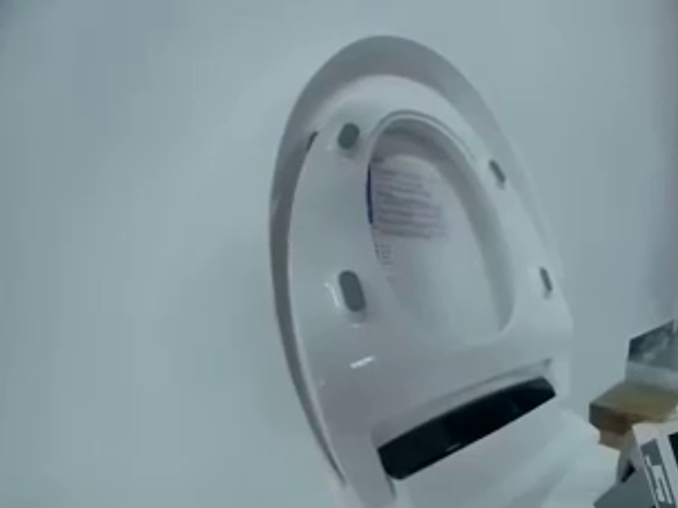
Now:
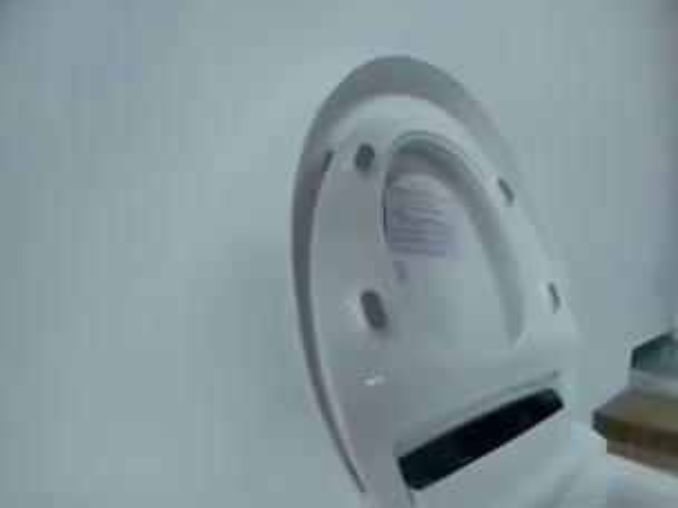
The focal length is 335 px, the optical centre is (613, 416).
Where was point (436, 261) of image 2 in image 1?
[422, 244]
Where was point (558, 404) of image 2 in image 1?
[549, 393]
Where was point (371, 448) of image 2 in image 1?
[350, 438]
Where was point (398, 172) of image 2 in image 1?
[384, 153]
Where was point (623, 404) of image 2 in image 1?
[619, 396]
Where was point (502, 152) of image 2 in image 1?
[494, 133]
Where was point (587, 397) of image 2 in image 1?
[582, 388]
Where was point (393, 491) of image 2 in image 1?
[373, 481]
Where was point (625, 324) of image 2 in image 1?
[622, 316]
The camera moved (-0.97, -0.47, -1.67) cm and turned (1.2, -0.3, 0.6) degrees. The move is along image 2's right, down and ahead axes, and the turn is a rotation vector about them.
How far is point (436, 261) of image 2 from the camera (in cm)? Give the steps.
In image 1: (422, 244)
Lens distortion: too large to triangulate
Estimated depth ~ 41.4 cm
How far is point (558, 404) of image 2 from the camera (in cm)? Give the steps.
In image 1: (549, 393)
Lens distortion: small
Corrected for the turn = (549, 393) rotated by (-1.2, 0.3, -0.6) degrees = (551, 401)
Parallax in x = 551 - 558 = -7 px, too small to triangulate
Estimated depth ~ 57.2 cm
